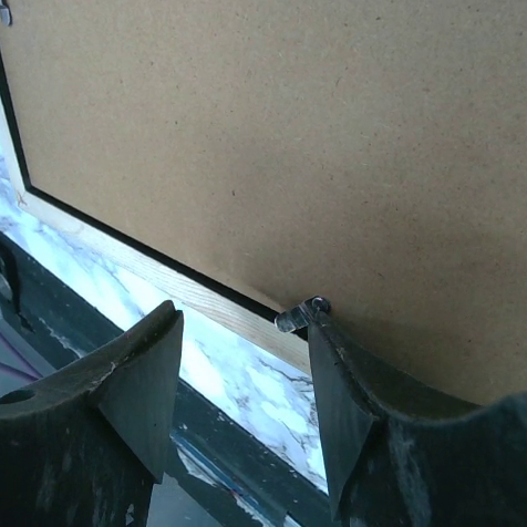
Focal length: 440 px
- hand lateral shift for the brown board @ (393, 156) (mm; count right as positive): 41
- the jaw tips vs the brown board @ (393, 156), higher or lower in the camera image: lower
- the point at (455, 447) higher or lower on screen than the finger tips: lower
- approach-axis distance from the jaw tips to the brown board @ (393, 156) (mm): 14
